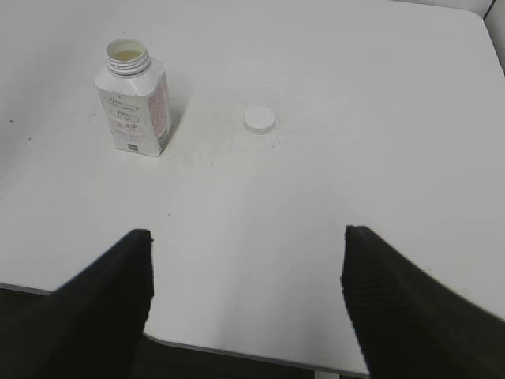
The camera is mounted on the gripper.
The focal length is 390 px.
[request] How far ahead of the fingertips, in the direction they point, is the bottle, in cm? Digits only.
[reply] 26.3
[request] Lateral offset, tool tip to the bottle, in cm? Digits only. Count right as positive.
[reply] -10.4
